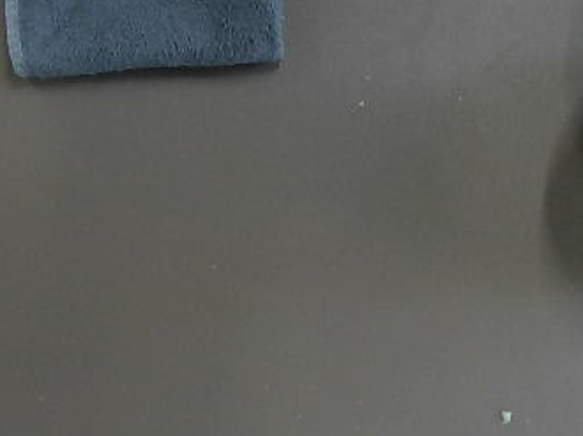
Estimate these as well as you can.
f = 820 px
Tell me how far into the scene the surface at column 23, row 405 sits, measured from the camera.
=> Maybe 358 millimetres.
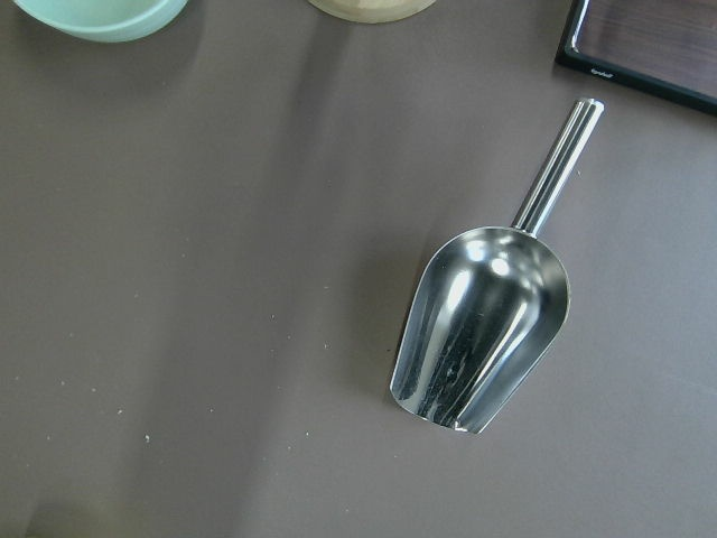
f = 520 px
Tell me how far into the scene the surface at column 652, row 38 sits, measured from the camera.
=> Maybe 381 millimetres.
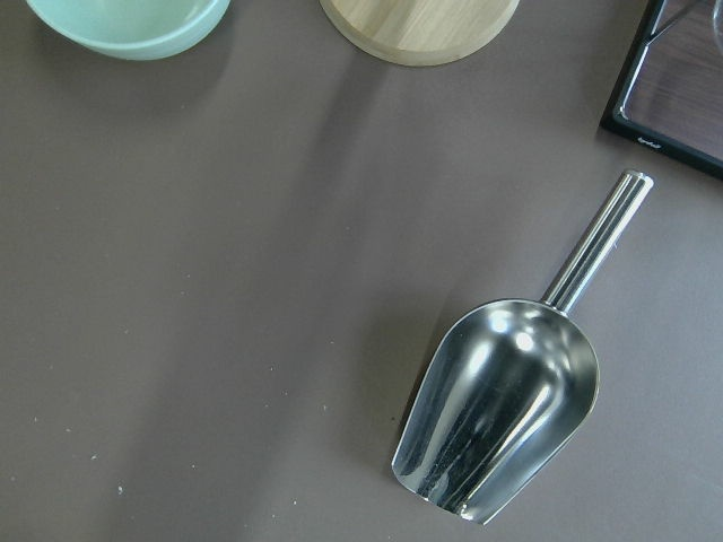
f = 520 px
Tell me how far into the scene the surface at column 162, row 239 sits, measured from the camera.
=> Maybe 351 millimetres.
